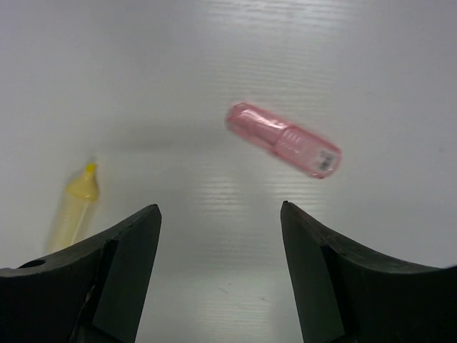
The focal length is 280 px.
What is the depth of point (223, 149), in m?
0.207
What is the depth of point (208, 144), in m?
0.206
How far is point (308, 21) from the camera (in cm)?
18.2
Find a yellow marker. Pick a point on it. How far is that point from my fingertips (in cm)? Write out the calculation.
Where the fingertips would meet: pixel (219, 210), depth ≈ 14.9 cm
Yellow marker: pixel (75, 214), depth ≈ 20.9 cm
Forward = object depth - fingertip depth = 20.9 - 14.9 = 6.0 cm
Right of the fingertips ≈ -11.0 cm
Down from the fingertips ≈ 1.1 cm
Distance = sqrt(forward^2 + right^2 + down^2) = sqrt(6.0^2 + (-11.0)^2 + 1.1^2) = 12.6 cm
